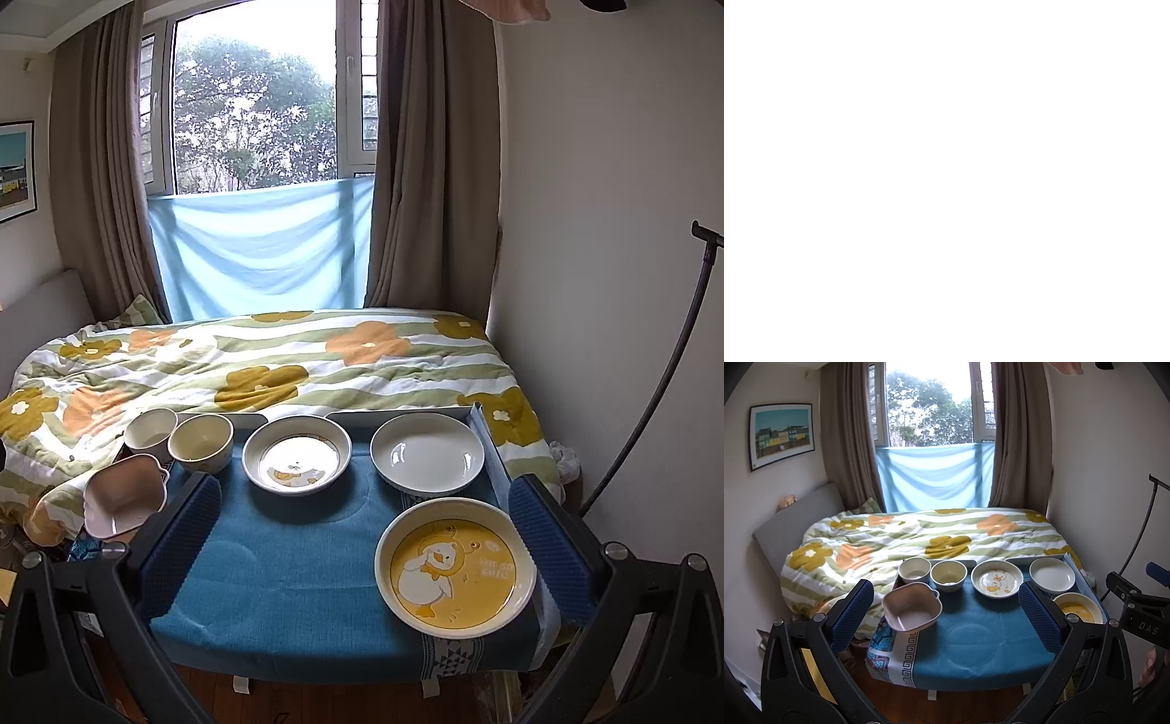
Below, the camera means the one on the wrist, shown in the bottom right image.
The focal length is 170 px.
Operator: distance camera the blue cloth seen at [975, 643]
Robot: I'd say 329 millimetres.
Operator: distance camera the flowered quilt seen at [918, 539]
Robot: I'd say 1011 millimetres.
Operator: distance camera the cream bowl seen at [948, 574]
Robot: I'd say 510 millimetres.
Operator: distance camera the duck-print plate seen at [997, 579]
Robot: I'd say 505 millimetres.
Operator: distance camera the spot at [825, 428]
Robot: I'd say 1030 millimetres.
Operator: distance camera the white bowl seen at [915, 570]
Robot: I'd say 537 millimetres.
